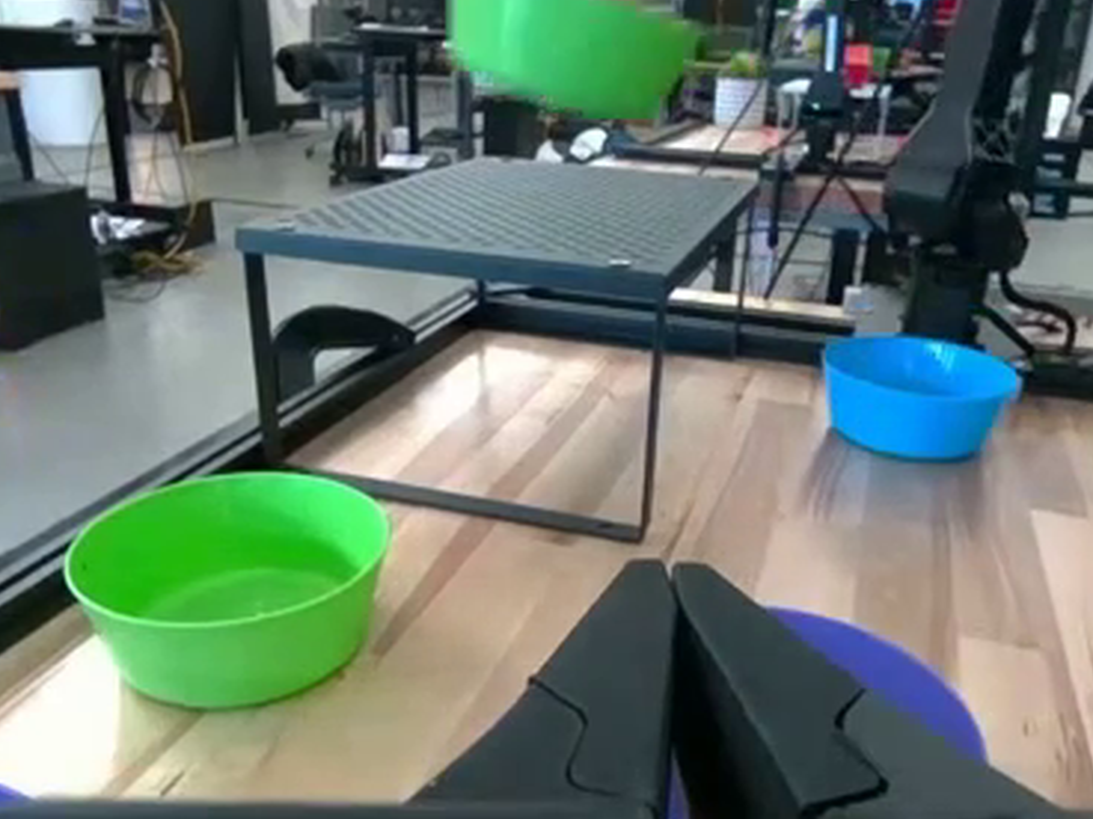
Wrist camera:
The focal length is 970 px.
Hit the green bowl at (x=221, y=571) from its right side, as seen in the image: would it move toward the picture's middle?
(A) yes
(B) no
(B)
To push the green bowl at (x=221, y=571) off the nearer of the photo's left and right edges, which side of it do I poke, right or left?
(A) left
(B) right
(B)
